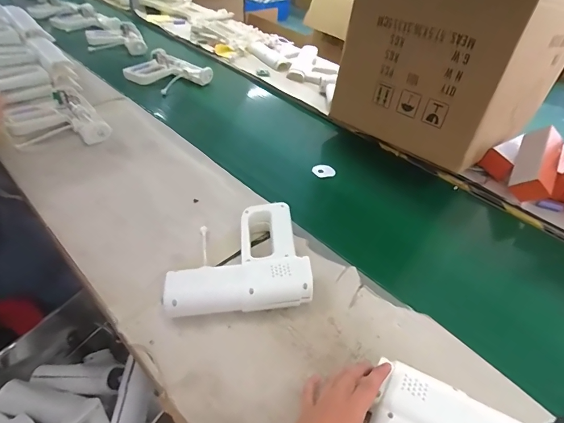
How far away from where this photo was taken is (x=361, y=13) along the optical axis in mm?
819

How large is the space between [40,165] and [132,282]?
1.422 ft

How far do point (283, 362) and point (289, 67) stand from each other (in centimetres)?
107.7

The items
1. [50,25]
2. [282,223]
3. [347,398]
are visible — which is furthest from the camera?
[50,25]

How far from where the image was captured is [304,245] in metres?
0.649

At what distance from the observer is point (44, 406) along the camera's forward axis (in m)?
0.785

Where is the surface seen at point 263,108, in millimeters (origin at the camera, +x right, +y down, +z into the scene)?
(-69, -387, 1373)

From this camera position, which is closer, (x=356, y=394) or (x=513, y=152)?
(x=356, y=394)

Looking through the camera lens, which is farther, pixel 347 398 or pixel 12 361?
pixel 12 361

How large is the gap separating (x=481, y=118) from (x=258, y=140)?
786 millimetres

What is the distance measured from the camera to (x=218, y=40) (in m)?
1.450

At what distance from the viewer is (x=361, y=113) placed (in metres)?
0.906

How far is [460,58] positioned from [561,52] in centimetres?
37.0

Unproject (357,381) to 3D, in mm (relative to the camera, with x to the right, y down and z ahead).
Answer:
(85, 192, 415)

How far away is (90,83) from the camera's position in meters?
1.013

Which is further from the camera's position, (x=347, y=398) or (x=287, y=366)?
(x=287, y=366)

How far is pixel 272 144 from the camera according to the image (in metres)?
1.347

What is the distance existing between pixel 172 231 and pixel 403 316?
16.33 inches

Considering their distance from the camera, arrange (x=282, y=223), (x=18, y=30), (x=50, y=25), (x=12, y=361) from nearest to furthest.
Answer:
1. (x=282, y=223)
2. (x=12, y=361)
3. (x=18, y=30)
4. (x=50, y=25)

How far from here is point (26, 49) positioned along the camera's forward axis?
1.104 metres

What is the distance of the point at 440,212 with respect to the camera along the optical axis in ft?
2.869

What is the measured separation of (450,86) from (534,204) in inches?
13.25

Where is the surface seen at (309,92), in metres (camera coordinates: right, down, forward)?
(0.087, -0.375, 1.160)
